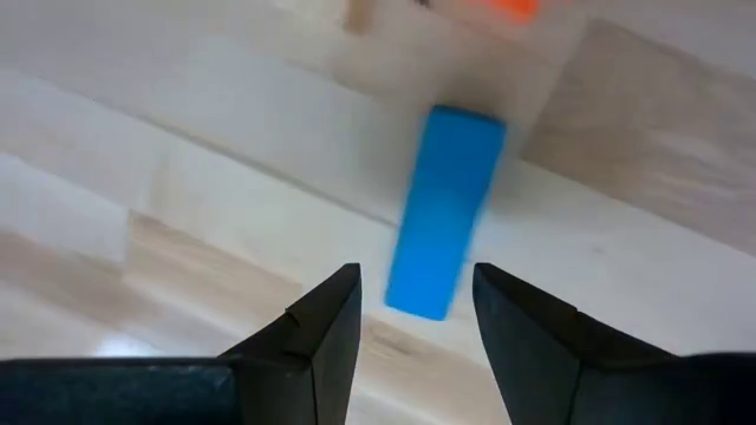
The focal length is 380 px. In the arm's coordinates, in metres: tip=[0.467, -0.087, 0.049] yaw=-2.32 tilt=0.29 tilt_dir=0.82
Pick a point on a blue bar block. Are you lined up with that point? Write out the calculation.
Blue bar block: at (441, 213)
Going straight down, the gripper lands at: (431, 248)
Offset right in the picture ≈ 0.002 m
Offset up in the picture ≈ 0.013 m
Picture right, in the arm's axes = (cos(yaw), sin(yaw)) = (cos(-2.32), sin(-2.32)) = (-0.681, -0.732)
Picture up, in the arm's axes = (-sin(yaw), cos(yaw)) = (0.732, -0.681)
Move = offset right · picture right + offset up · picture up = 0.002 · (-0.681, -0.732) + 0.013 · (0.732, -0.681) = (0.008, -0.010) m
Target = tip + move = (0.467, -0.087) + (0.008, -0.010) = (0.475, -0.097) m
Length of the move = √(0.008² + (-0.010)²) = 0.013 m
Lined up (within 0.02 m)? 0.013 < 0.02, so yes
